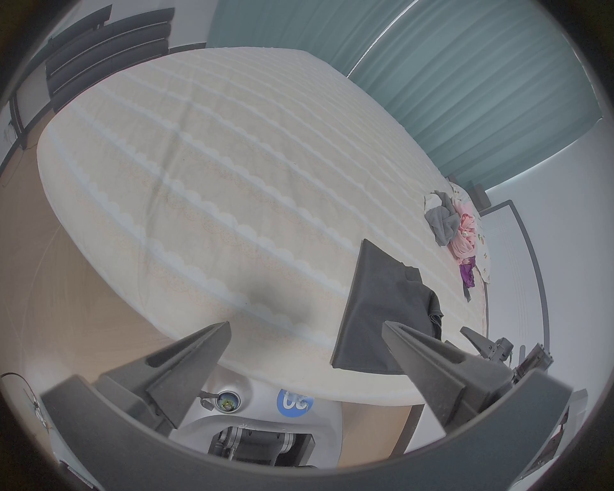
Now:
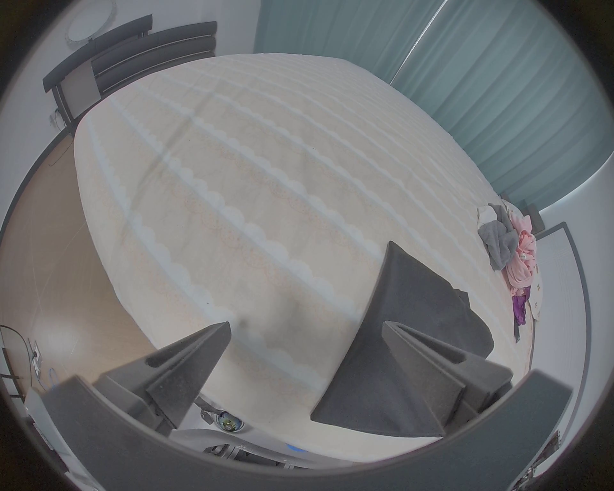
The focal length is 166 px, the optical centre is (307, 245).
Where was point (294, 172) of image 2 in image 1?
[284, 189]
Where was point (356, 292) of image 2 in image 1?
[340, 276]
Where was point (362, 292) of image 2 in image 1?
[344, 275]
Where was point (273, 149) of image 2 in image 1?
[263, 167]
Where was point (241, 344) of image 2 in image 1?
[276, 326]
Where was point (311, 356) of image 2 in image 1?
[321, 323]
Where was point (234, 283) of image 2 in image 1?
[262, 284]
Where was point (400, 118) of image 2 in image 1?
[358, 118]
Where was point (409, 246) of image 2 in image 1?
[371, 238]
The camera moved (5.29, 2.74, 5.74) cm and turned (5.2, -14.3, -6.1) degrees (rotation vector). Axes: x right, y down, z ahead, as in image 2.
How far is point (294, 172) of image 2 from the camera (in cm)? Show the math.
Match in image 1: (284, 189)
Lens distortion: small
Corrected for the turn = (284, 189) rotated by (-5.2, 14.3, 6.1) degrees = (331, 205)
Parallax in x = 331 - 294 = 37 px
Pixels from centre = 331 - 307 = 24 px
Depth = (focal length * move right - pixels from centre * move ahead) / parallax = (166 * 5.29 - 24 * 5.74) / 37 = (878.14 - 137.76) / 37 = 740.38 / 37 = 20.0 cm
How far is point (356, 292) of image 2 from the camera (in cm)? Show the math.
Match in image 1: (340, 276)
Lens distortion: small
Corrected for the turn = (340, 276) rotated by (-5.2, 14.3, 6.1) degrees = (383, 301)
Parallax in x = 383 - 356 = 27 px
Pixels from centre = 383 - 307 = 76 px
Depth = (focal length * move right - pixels from centre * move ahead) / parallax = (166 * 5.29 - 76 * 5.74) / 27 = (878.14 - 436.24) / 27 = 441.9 / 27 = 16.4 cm
